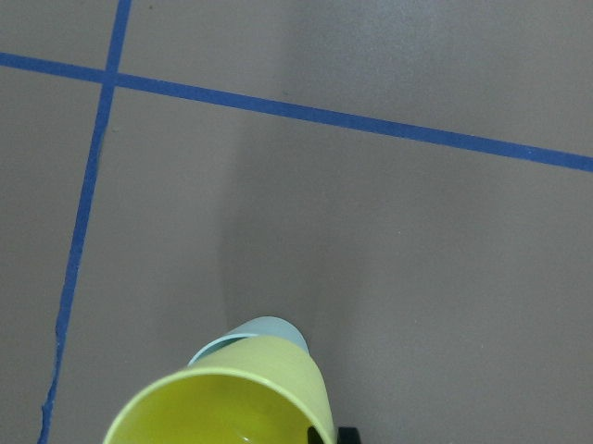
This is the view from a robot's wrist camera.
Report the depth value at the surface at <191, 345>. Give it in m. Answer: 0.321 metres
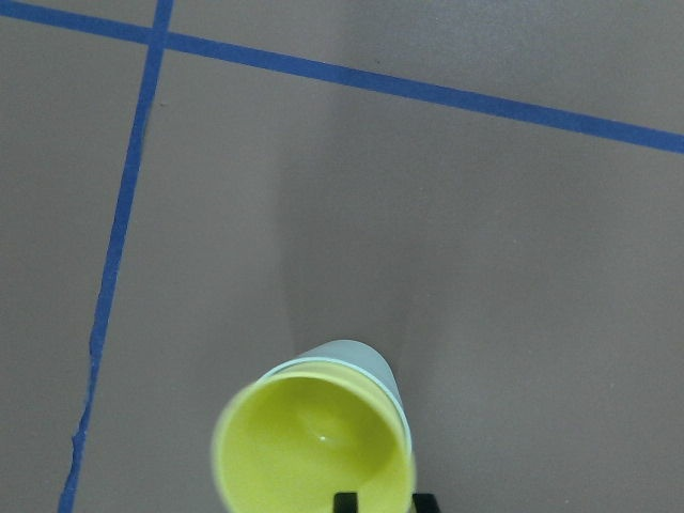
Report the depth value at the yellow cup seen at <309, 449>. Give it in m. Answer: 0.246 metres
